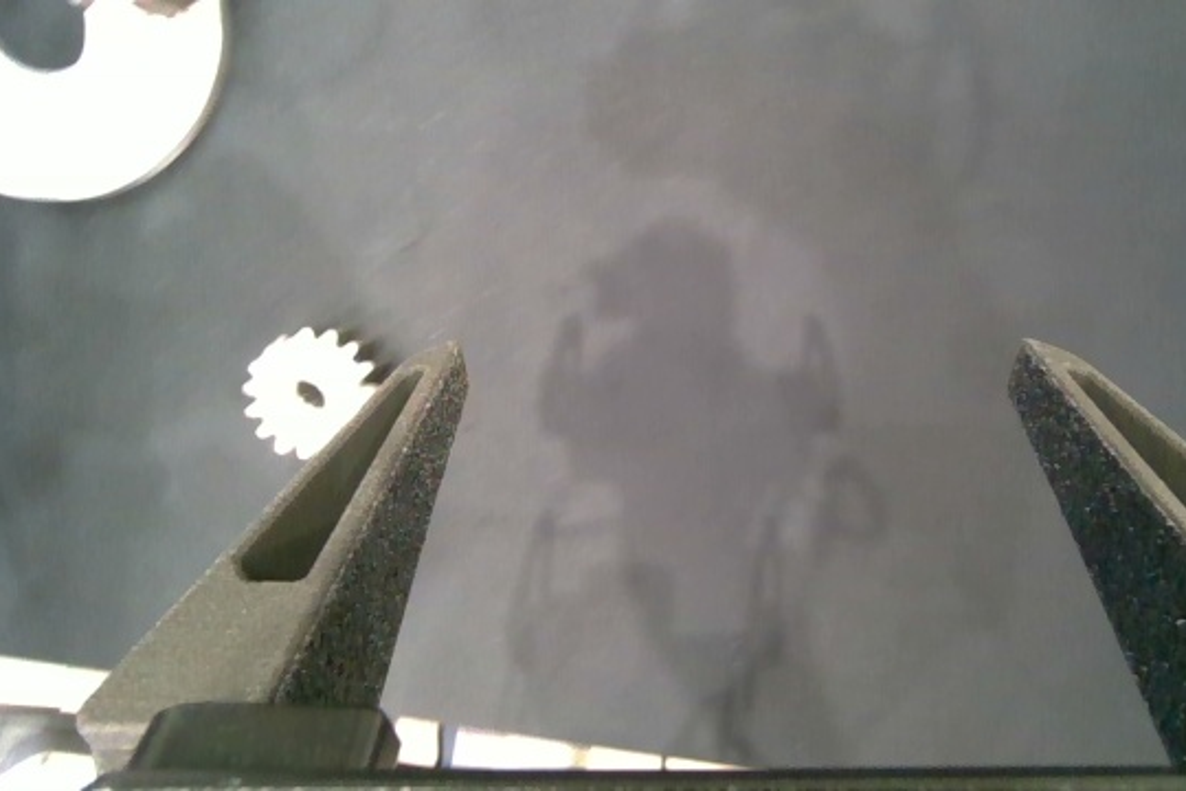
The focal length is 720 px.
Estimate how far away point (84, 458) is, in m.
0.320
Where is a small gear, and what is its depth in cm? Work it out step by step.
Position in the image: (308, 392)
Opposite edges: (257, 435), (352, 340)
Size in the image = sqrt((352 - 257)**2 + (435 - 340)**2) = 134 px
Real size ~ 5.7 cm
Depth = focal length * real size / size in the image = 720 * 5.7 / 134 = 30.6 cm
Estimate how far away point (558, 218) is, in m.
0.303
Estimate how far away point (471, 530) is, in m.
0.332
